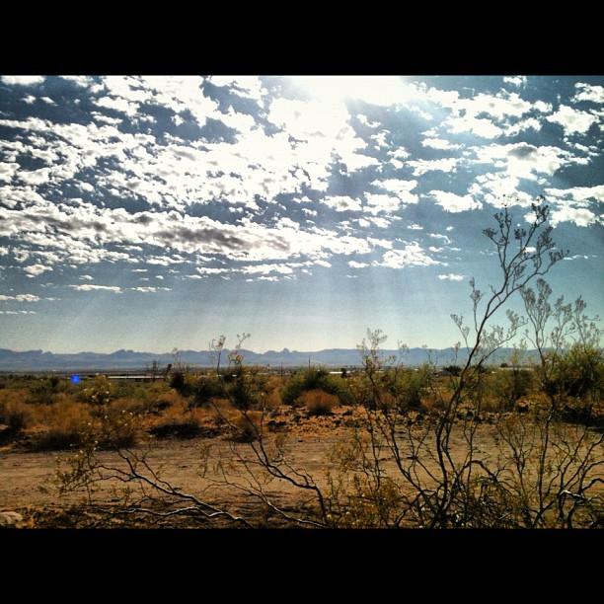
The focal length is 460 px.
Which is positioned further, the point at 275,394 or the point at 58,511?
the point at 275,394

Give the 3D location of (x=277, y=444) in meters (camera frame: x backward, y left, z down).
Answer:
(-5.12, 0.27, 1.60)

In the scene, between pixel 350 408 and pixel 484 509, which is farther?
pixel 350 408

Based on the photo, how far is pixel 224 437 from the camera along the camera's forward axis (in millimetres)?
9125

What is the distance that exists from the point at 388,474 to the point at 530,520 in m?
2.85

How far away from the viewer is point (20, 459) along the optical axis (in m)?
7.72

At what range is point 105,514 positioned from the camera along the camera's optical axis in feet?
14.4

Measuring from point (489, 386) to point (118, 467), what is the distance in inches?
250

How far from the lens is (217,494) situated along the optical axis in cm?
508

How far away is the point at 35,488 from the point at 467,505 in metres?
5.22

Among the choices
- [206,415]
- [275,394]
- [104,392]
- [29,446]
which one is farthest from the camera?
[275,394]

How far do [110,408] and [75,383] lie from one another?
42.5 feet

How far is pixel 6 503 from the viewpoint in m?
4.96

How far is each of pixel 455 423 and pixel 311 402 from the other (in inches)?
167

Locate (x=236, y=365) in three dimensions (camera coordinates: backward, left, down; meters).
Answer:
(-4.35, 0.63, 0.61)

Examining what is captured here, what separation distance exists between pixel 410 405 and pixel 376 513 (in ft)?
30.6

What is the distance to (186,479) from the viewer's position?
598 centimetres

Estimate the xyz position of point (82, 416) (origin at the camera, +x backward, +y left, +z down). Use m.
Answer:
(-10.41, 5.01, 2.62)

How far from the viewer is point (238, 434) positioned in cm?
918

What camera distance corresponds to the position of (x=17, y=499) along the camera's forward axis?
513 centimetres

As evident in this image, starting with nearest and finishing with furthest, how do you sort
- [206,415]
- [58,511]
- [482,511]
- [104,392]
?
1. [482,511]
2. [104,392]
3. [58,511]
4. [206,415]

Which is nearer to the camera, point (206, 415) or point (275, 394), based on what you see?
point (206, 415)

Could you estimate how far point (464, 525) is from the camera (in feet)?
10.2
